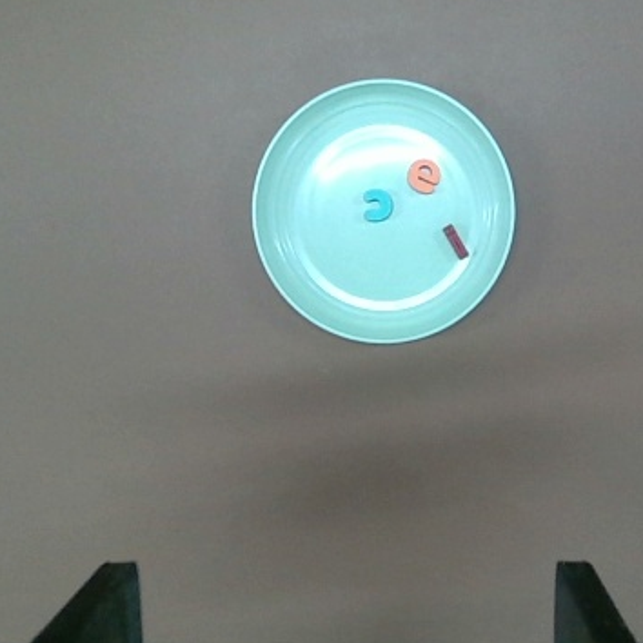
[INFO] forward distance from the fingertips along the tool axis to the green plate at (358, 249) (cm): 40
